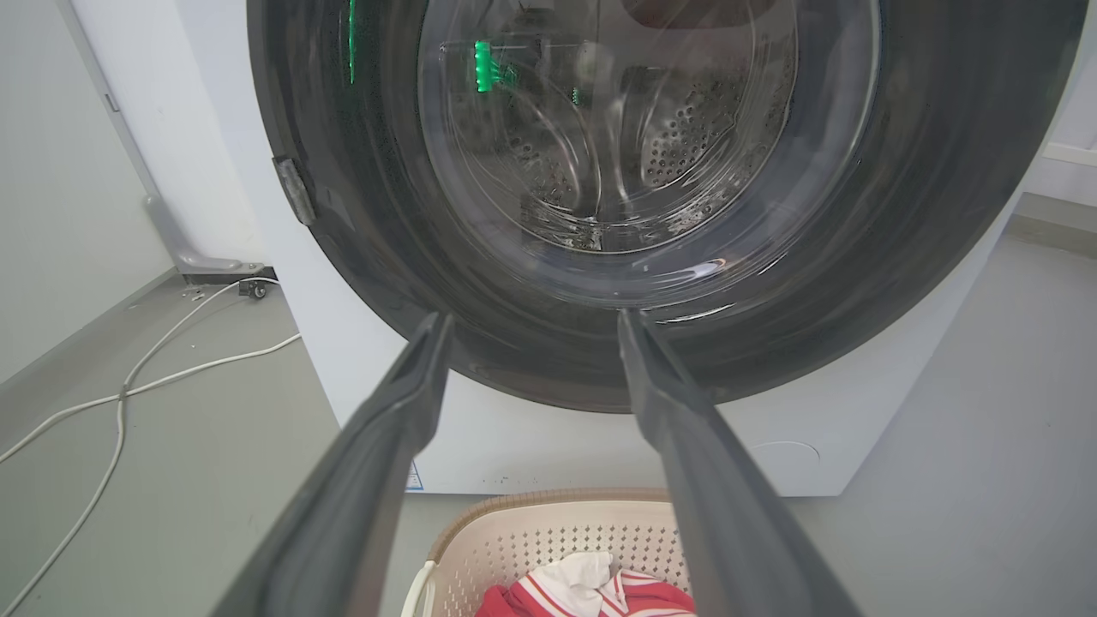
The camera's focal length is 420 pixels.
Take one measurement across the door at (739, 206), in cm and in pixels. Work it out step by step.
Real size ≈ 48.3 cm
Edges: (293, 206), (1000, 206)
Size in pixels = 1000 - 293 = 707 px
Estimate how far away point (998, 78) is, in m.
0.230
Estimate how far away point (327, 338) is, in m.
0.409
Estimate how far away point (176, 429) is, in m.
0.705
